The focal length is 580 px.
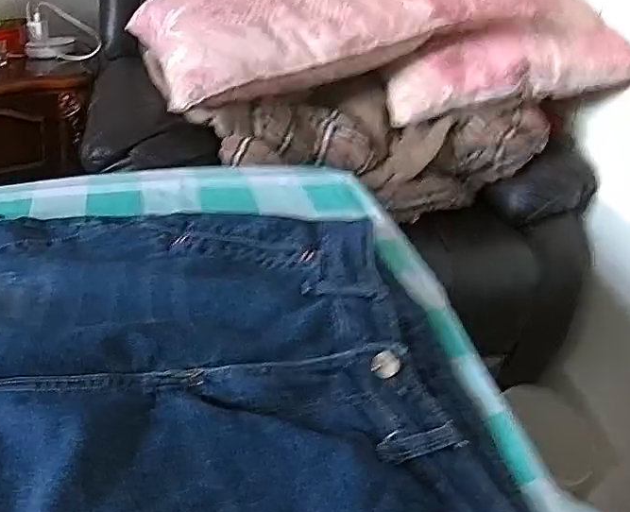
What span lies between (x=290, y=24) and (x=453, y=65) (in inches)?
10.13

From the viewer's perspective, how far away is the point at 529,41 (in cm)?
85.3

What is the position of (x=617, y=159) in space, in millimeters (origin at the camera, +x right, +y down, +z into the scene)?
(557, -207, 961)

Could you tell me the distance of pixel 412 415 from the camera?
342 millimetres

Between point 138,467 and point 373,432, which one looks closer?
point 138,467

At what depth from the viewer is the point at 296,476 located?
291 millimetres

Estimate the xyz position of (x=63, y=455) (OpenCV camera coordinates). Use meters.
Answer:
(-0.133, 0.105, 0.277)

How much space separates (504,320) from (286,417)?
72.9 centimetres

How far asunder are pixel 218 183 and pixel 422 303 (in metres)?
0.268

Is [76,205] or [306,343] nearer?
[306,343]

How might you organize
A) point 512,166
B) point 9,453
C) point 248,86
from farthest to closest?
point 512,166, point 248,86, point 9,453

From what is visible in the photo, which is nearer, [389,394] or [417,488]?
[417,488]

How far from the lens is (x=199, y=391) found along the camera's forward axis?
331mm

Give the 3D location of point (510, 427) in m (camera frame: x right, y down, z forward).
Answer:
(0.136, 0.105, 0.367)

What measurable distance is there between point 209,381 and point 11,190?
382mm

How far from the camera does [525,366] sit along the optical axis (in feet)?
3.477

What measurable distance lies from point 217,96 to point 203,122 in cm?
7.3

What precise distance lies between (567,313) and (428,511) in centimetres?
84.8

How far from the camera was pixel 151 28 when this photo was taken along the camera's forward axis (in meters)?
0.963

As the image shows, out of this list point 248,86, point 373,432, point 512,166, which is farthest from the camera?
point 512,166

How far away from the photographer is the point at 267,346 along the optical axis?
0.367 m

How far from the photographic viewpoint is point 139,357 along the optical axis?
34.6 centimetres

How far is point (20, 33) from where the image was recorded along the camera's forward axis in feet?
3.865
